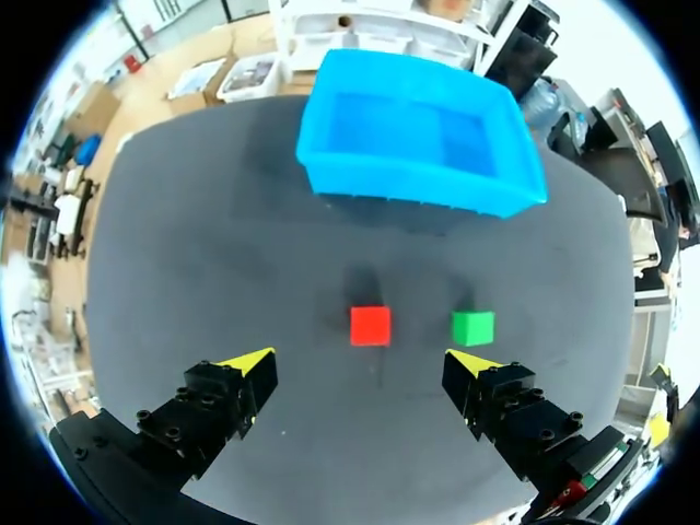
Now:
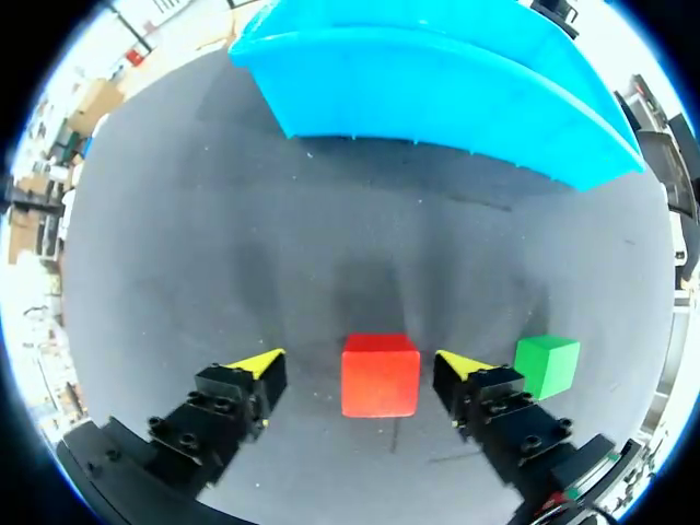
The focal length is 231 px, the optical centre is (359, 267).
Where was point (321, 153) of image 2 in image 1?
[333, 204]
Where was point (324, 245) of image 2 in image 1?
[336, 258]
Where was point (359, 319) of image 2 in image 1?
[355, 298]
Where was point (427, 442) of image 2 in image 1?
[399, 381]
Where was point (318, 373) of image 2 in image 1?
[332, 331]
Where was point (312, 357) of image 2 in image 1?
[328, 321]
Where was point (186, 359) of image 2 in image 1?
[238, 331]
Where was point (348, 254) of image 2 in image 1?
[349, 263]
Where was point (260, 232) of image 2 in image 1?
[298, 249]
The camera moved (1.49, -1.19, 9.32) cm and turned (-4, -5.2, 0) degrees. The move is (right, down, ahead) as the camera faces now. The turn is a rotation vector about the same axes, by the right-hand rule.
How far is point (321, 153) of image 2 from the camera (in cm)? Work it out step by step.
In image 1: (333, 204)
Lens distortion: too large to triangulate
Depth by eye ≈ 11.3 cm
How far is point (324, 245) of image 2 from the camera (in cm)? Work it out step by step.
In image 1: (336, 258)
Lens distortion: small
Without the rotation = (336, 258) rotated by (4, 5.2, 0) degrees = (357, 242)
Disparity in x = 357 − 324 = 33 px
Pixels from centre = 357 − 359 = -2 px
Depth = (focal length × move right − pixels from centre × move ahead) ÷ disparity = (231 × 1.49 − (-2) × 9.32) ÷ 33 = (344.19 − (-18.64)) ÷ 33 = 362.83 ÷ 33 = 11.0 cm
